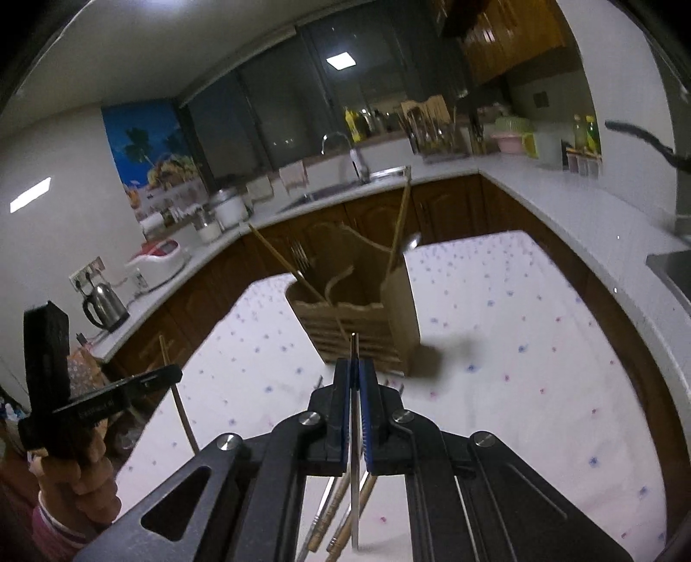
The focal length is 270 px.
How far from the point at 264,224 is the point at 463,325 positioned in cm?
138.0

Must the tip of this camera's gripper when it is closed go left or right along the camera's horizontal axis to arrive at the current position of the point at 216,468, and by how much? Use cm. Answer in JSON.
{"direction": "left", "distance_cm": 3.5}

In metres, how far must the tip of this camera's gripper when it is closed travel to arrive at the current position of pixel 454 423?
0.192

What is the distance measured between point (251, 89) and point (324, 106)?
0.695 m

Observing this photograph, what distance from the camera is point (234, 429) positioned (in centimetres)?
33.1

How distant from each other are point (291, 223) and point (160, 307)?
84.0 centimetres

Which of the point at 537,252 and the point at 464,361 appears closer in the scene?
the point at 464,361

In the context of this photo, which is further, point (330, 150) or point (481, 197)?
point (330, 150)

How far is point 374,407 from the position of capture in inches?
3.21

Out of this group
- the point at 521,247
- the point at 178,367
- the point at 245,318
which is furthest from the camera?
the point at 245,318

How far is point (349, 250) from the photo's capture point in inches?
13.09

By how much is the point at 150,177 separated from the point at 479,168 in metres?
2.236

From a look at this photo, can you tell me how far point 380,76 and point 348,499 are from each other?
212.9 cm

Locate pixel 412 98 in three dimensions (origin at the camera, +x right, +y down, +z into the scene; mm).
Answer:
(422, -1371, 1429)

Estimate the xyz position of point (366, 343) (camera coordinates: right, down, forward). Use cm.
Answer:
(1.8, 5.7, 32.6)

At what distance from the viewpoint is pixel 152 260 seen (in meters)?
1.021

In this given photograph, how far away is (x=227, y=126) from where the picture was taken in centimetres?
180.3

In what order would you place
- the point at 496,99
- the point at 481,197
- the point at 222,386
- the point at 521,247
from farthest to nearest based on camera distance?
the point at 496,99 → the point at 481,197 → the point at 521,247 → the point at 222,386

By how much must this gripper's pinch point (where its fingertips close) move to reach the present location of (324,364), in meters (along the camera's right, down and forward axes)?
(-0.042, 0.068, 0.271)

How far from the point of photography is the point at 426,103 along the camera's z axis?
1.229m

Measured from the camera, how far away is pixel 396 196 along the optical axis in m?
1.236

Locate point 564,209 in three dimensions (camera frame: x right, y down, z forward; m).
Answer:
(0.499, -0.203, 0.449)

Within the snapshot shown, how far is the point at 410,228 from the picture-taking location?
1.314 metres

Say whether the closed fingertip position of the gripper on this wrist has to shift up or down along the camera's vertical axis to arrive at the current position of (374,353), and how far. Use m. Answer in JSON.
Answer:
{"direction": "down", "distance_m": 0.036}

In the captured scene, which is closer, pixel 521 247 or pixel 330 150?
pixel 521 247

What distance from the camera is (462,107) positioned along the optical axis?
4.480 ft

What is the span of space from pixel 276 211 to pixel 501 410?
1689mm
